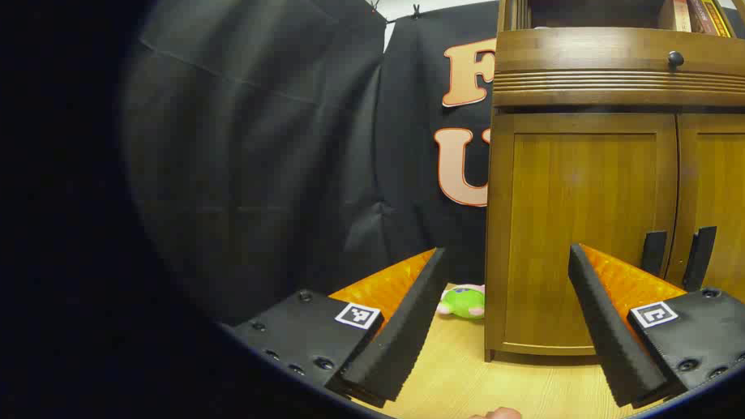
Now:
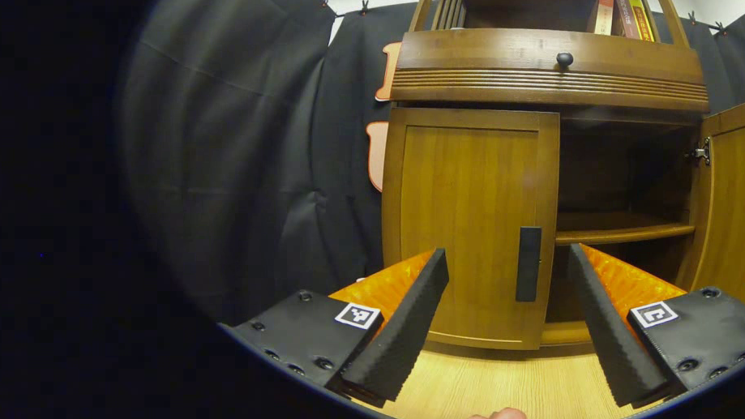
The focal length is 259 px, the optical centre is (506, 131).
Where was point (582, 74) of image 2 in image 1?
[690, 73]
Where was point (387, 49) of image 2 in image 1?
[449, 54]
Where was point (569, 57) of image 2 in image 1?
[678, 56]
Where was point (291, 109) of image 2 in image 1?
[351, 118]
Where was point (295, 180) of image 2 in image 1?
[359, 192]
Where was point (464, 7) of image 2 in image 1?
[530, 7]
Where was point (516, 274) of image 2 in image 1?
hidden
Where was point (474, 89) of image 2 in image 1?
[589, 91]
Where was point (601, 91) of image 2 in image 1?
[709, 91]
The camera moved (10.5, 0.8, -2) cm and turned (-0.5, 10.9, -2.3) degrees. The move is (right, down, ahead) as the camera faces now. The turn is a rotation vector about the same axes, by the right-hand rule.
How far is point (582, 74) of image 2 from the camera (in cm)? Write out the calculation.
In image 1: (690, 73)
Lens distortion: too large to triangulate
Depth ~ 39.4 cm
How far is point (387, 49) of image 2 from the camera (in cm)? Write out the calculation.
In image 1: (449, 54)
Lens distortion: too large to triangulate
Depth ~ 104.0 cm
